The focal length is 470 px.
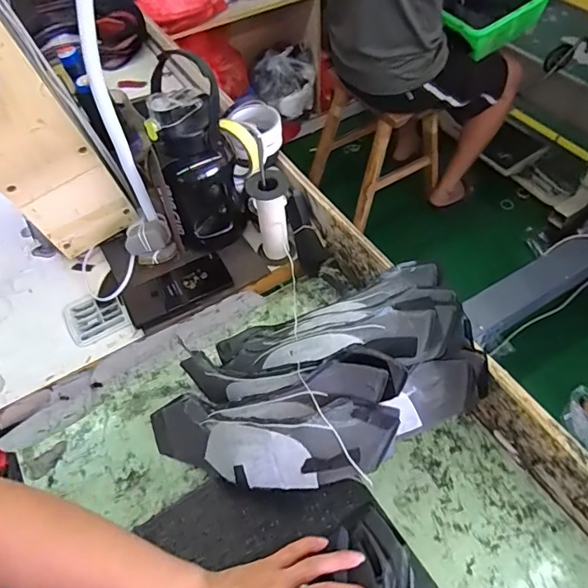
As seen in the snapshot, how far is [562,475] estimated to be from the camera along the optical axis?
512mm

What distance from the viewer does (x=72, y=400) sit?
2.100 feet

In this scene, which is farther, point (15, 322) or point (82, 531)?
point (15, 322)

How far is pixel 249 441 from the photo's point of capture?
49.0 cm

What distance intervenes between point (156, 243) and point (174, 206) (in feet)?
0.244

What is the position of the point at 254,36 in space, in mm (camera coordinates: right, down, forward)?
(-174, -1123, 2040)

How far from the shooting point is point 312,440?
48.0cm

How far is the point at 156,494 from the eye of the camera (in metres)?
0.565

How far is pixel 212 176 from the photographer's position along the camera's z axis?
653 millimetres

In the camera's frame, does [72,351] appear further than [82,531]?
Yes

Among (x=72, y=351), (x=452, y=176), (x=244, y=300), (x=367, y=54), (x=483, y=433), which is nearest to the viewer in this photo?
(x=483, y=433)

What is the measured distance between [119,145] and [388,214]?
1.403 meters

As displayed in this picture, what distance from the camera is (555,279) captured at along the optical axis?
131.2 centimetres

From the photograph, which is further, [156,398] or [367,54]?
[367,54]

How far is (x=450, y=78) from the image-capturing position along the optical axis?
1.502 m

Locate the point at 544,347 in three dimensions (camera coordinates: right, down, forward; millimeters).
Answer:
(799, 172, 1489)

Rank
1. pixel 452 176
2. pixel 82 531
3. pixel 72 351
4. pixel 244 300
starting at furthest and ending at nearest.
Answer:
1. pixel 452 176
2. pixel 244 300
3. pixel 72 351
4. pixel 82 531

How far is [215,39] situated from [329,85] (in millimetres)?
559

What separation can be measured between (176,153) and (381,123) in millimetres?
1014

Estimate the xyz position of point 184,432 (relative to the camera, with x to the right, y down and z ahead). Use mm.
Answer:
(-141, 177, 598)

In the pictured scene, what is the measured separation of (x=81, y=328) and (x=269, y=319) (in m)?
0.275

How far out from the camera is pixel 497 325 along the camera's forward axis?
1285 mm

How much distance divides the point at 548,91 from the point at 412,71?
3.195ft
